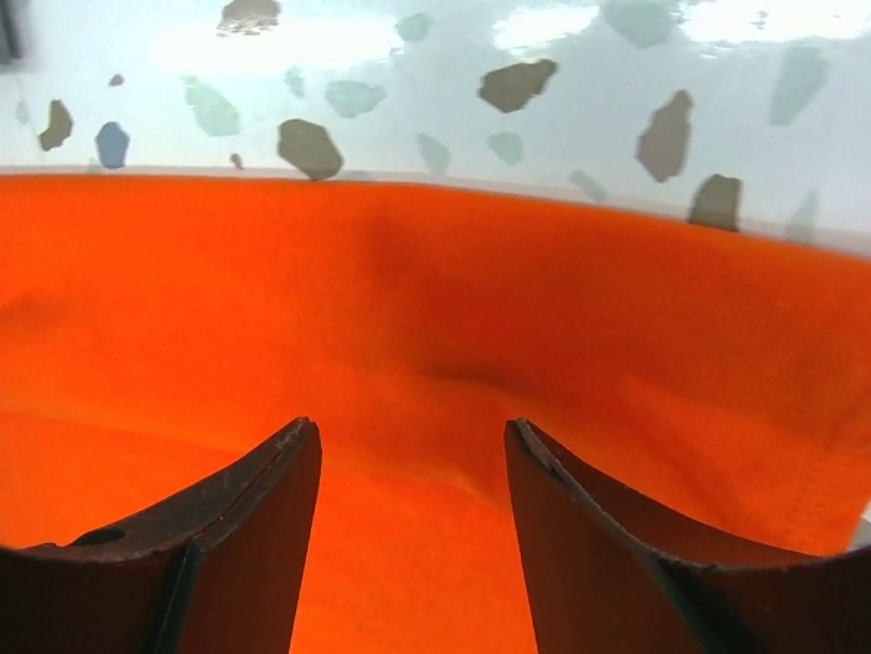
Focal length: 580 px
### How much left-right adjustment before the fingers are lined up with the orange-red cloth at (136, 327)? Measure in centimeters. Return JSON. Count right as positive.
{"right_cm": -9.9}

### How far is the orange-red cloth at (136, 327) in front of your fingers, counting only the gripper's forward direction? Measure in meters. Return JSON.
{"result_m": 0.058}

